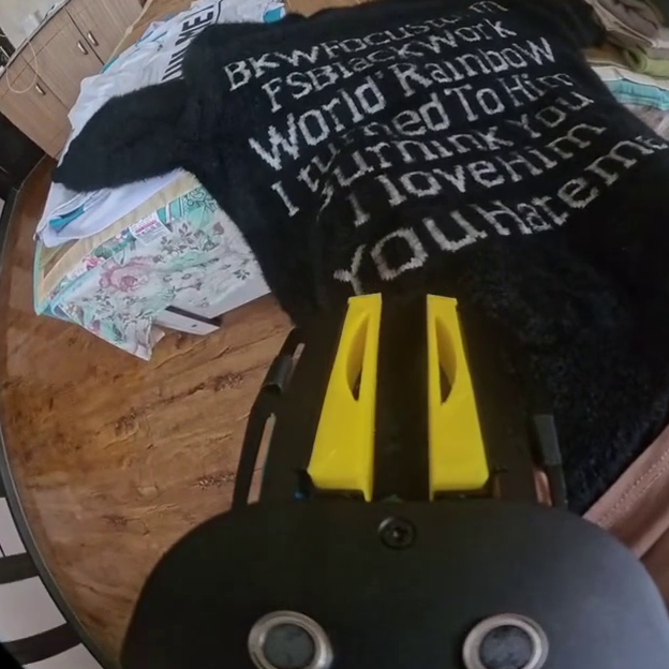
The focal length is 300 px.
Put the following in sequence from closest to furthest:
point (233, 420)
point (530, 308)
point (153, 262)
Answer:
point (530, 308), point (153, 262), point (233, 420)

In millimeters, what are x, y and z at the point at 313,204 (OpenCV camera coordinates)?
(-26, -135, 301)

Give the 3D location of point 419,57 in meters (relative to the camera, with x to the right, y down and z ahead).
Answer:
(0.087, -0.350, 0.269)

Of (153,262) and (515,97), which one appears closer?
(515,97)

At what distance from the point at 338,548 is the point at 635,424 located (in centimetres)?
17.9

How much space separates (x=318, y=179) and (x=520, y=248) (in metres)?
0.228

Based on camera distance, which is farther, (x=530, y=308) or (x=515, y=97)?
(x=515, y=97)

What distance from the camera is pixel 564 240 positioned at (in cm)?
17.2

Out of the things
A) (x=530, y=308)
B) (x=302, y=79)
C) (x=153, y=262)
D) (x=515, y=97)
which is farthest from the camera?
(x=153, y=262)

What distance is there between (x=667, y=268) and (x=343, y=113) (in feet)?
1.180

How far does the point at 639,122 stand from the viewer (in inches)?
6.22

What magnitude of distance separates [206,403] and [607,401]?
3.395ft

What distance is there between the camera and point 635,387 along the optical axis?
117 millimetres

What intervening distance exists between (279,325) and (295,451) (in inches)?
34.66

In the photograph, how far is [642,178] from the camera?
14.3 cm

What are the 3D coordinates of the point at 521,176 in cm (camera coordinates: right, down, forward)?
(16.3, -14.2, 21.0)

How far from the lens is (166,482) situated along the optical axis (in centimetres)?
96.9

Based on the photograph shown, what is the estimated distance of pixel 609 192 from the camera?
6.42 inches

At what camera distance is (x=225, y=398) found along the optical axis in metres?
0.949

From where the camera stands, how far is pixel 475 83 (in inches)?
10.06

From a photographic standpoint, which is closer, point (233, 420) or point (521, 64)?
point (521, 64)

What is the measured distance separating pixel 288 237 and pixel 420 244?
19.0 cm

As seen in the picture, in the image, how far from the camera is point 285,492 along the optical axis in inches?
2.55
